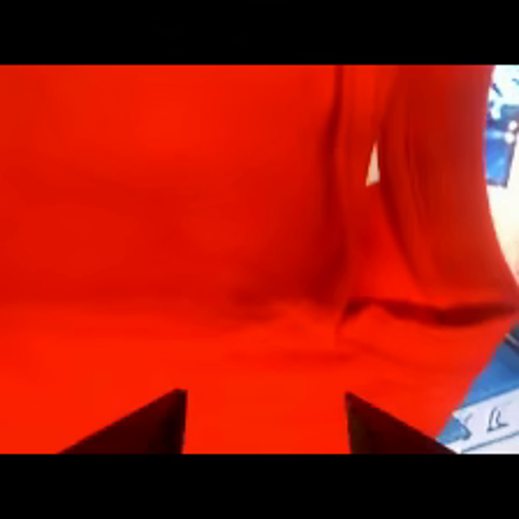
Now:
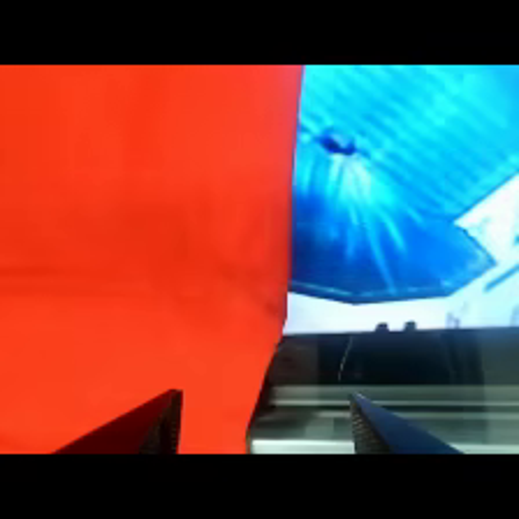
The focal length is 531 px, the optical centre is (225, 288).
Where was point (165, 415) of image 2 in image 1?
on the gripper
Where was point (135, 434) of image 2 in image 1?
on the gripper
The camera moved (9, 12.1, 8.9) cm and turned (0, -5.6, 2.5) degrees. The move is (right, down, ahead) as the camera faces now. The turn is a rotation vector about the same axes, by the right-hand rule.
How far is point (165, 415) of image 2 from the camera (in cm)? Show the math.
In image 1: it moves with the camera, so can't triangulate
Depth by eye ≈ 14.3 cm
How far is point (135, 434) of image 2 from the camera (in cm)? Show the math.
In image 1: it moves with the camera, so can't triangulate
Depth by eye ≈ 12.5 cm
